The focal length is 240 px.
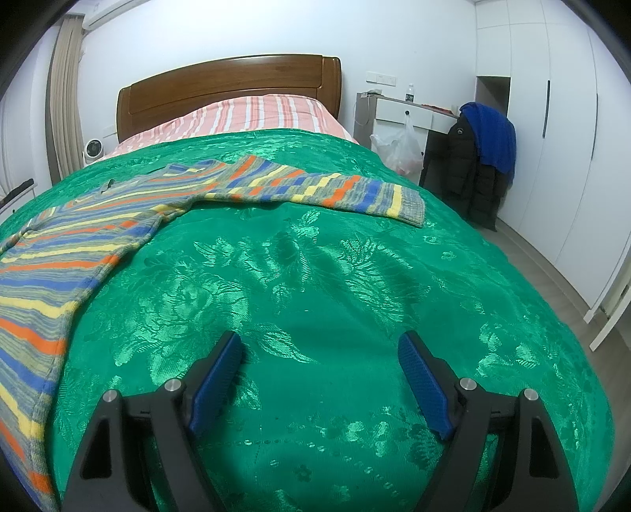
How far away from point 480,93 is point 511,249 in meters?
1.532

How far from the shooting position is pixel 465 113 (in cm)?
115.4

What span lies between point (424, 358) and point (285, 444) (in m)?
0.065

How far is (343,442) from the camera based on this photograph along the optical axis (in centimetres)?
8.0

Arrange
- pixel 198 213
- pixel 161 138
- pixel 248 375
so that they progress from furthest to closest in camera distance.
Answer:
pixel 161 138 > pixel 198 213 > pixel 248 375

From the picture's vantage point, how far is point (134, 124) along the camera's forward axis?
4.146 ft

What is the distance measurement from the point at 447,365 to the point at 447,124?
1827mm

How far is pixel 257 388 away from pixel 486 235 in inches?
74.46

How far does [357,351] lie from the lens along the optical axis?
116 mm

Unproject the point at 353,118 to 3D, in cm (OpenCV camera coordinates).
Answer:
(28.3, -121.8, 165.5)

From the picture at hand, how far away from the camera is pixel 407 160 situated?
1.416 metres

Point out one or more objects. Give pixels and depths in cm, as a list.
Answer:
- wooden headboard (228, 84): 128.6 cm

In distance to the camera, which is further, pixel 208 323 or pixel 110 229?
pixel 110 229

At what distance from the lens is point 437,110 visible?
1.250 m

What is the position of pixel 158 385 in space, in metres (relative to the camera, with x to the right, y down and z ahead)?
(-0.074, 0.054, 0.087)

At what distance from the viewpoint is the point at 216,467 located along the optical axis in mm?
66

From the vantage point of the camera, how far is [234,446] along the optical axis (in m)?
0.075

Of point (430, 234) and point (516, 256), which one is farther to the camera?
point (516, 256)
